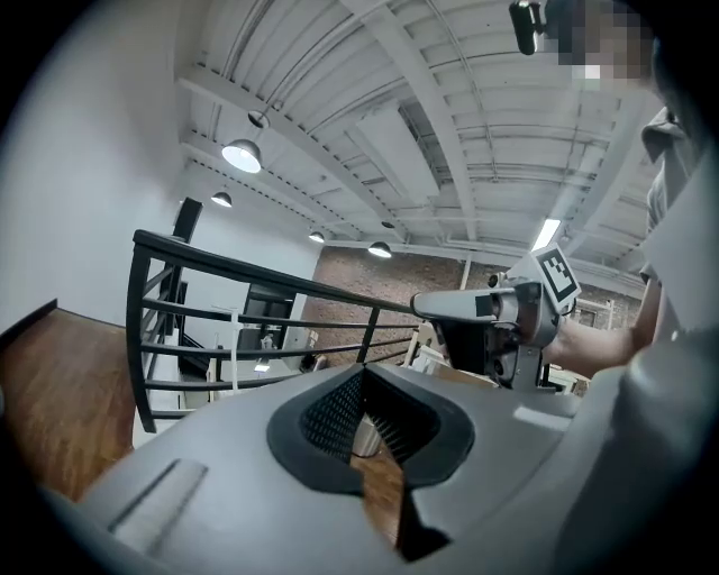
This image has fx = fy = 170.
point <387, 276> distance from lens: 4.97 meters
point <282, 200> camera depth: 4.87 meters
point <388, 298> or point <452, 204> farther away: Point <388, 298>
